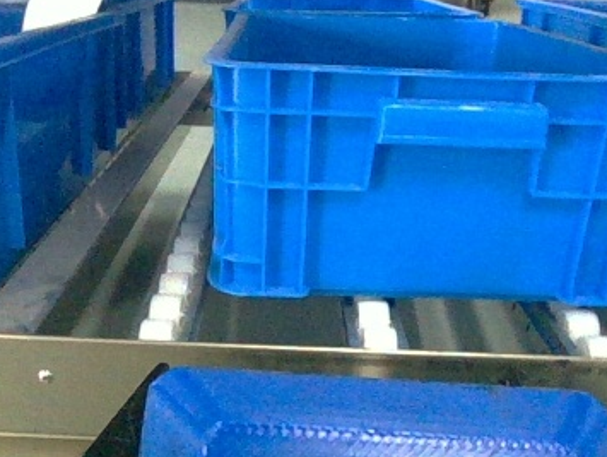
i need the depth for the point at (409, 190)
Round it.
Answer: roughly 18 inches
Let me know the depth of the point at (218, 172). Round it.
Answer: roughly 18 inches
how much further is the point at (271, 16) than the point at (534, 199) from the cam
Round it.
Answer: roughly 14 inches
